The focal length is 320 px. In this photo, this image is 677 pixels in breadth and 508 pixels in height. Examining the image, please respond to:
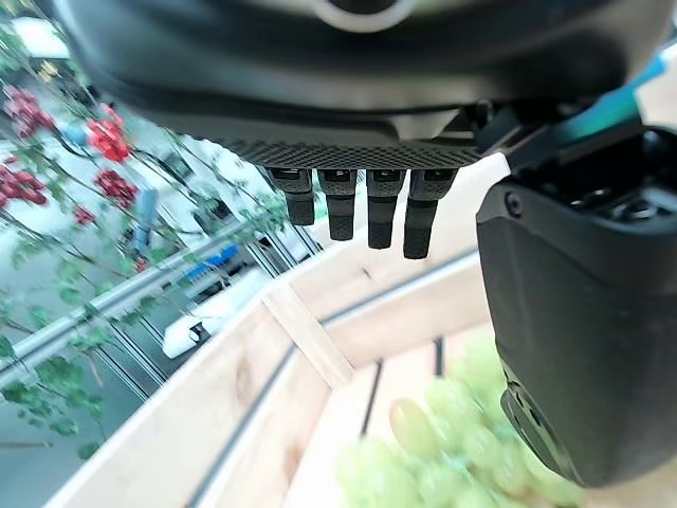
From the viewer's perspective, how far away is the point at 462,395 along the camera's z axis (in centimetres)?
17.1

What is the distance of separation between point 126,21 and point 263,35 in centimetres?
1.7

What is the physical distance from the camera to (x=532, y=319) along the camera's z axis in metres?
0.07

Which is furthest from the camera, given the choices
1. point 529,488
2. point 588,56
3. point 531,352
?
point 529,488

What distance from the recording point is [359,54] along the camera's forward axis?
0.04 metres

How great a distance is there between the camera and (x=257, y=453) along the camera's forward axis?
0.832ft

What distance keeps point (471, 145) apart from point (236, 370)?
0.27 metres

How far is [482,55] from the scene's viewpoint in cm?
4.1

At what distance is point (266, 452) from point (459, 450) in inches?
6.83

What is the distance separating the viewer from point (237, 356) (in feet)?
0.92

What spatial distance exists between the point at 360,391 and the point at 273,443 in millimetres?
92

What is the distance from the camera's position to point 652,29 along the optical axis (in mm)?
39

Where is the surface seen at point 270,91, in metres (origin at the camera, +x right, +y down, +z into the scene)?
(-0.012, -0.025, 0.046)

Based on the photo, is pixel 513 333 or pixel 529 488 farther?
pixel 529 488

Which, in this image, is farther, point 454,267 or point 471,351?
point 454,267

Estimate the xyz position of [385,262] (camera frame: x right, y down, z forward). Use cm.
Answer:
(2.8, -0.3, 29.9)

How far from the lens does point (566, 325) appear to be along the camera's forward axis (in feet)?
0.19

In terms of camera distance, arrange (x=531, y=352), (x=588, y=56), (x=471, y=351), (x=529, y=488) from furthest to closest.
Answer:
1. (x=471, y=351)
2. (x=529, y=488)
3. (x=531, y=352)
4. (x=588, y=56)

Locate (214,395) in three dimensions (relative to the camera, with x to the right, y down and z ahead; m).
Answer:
(-0.111, 0.101, 0.250)

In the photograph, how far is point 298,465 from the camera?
276 millimetres

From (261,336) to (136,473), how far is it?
0.456ft

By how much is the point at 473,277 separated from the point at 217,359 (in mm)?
230
